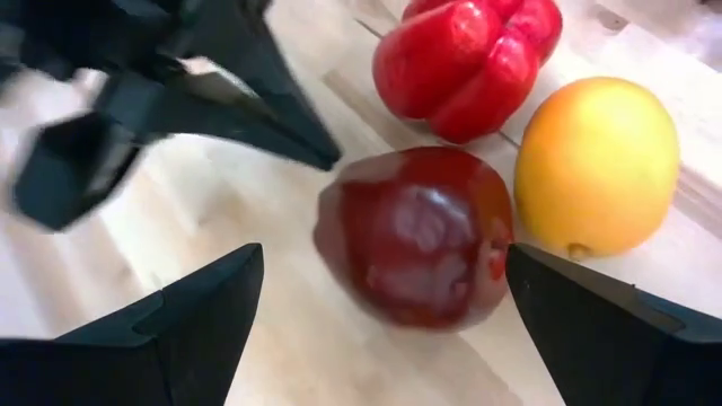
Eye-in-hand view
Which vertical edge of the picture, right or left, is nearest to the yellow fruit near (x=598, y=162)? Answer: right
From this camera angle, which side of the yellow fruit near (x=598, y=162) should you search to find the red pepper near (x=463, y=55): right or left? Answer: left
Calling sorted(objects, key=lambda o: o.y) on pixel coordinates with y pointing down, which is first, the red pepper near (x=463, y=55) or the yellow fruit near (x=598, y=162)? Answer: the red pepper
